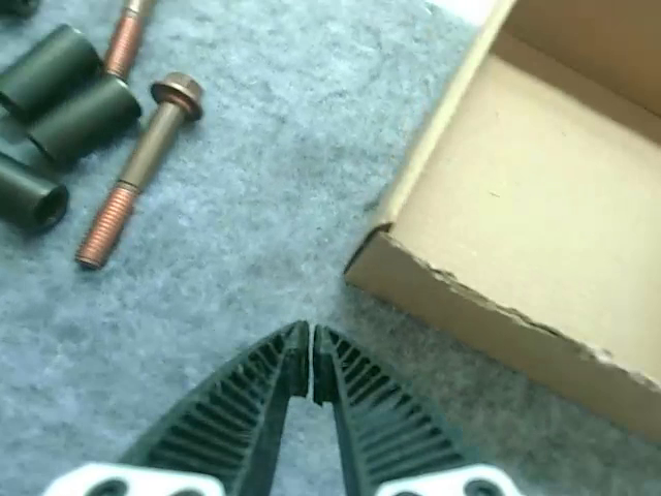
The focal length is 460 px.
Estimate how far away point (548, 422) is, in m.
0.17
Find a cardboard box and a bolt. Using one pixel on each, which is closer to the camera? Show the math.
Cardboard box: pixel (514, 237), depth ≈ 18.9 cm
Bolt: pixel (178, 93), depth ≈ 16.6 cm
Compare the depths: 16.6 < 18.9
Answer: bolt
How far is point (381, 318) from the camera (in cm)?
16.8
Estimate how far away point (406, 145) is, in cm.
19.4
